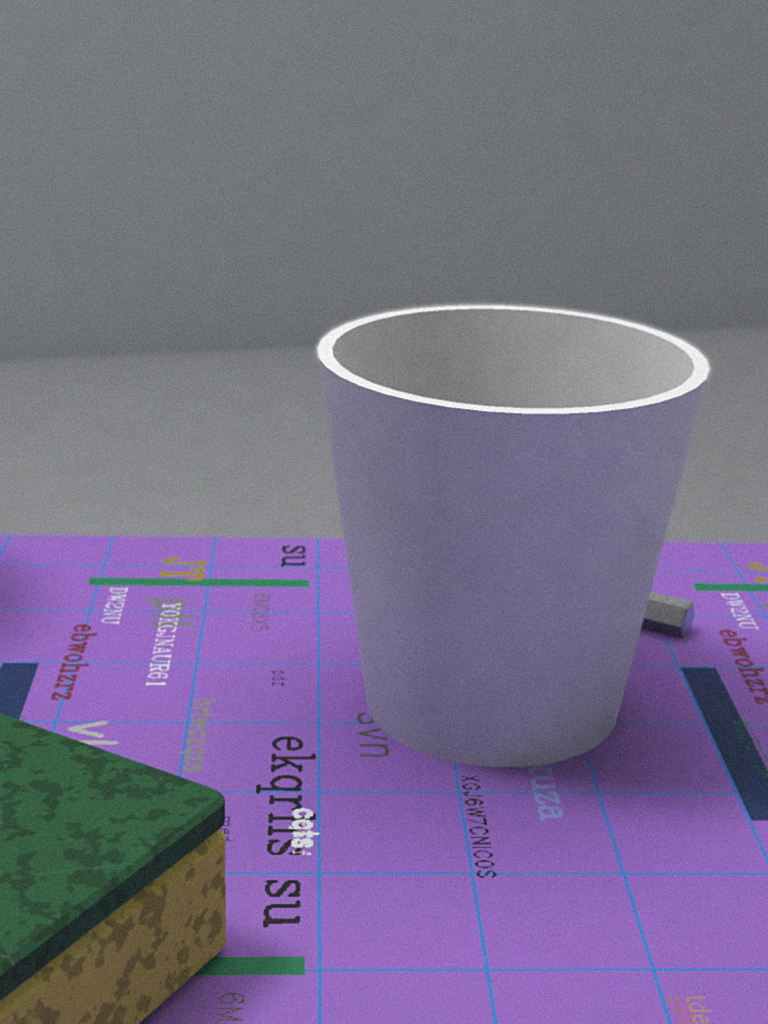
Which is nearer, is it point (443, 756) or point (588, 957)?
point (588, 957)

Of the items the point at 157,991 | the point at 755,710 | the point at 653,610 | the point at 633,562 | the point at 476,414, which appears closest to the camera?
the point at 157,991

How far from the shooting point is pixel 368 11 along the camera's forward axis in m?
2.879

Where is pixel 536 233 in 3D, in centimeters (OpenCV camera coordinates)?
(29.6, -54.0, 311.5)

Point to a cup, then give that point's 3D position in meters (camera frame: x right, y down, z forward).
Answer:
(504, 516), at (0.023, 0.001, 0.304)

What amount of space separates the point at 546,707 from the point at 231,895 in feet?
0.254

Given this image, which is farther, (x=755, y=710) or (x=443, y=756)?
(x=755, y=710)

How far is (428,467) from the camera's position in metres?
0.304

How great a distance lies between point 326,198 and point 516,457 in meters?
2.748

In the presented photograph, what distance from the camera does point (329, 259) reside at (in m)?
3.026

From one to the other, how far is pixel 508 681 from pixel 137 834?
0.097 metres

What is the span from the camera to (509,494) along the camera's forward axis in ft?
0.989

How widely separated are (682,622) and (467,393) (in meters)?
0.079

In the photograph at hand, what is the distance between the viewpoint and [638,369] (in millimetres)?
352

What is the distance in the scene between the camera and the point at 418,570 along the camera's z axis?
0.316 meters

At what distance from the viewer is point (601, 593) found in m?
0.318

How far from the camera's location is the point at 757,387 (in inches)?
114.63

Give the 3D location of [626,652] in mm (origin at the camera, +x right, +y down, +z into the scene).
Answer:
(51, 29, 336)
